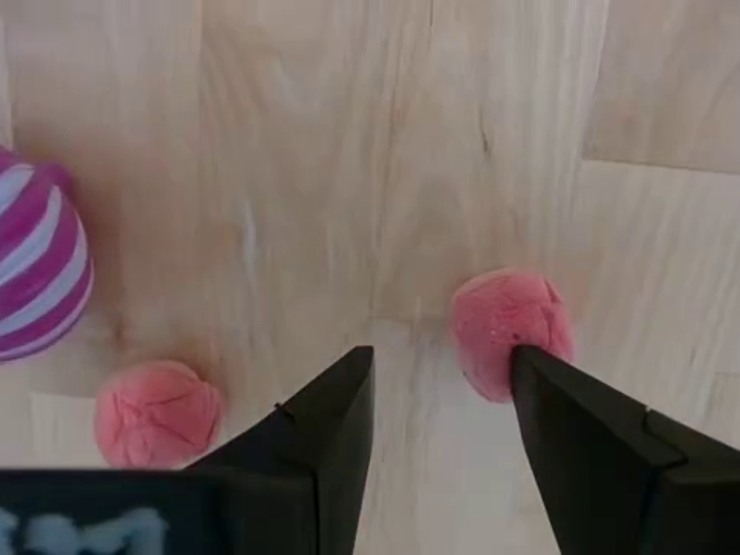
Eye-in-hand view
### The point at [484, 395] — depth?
Its depth is about 0.123 m.

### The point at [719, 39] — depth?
Its depth is about 0.110 m.

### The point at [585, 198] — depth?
Its depth is about 0.121 m.

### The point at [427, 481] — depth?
Its depth is about 0.143 m.

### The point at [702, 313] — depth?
Its depth is about 0.125 m.

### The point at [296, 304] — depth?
Its depth is about 0.133 m.

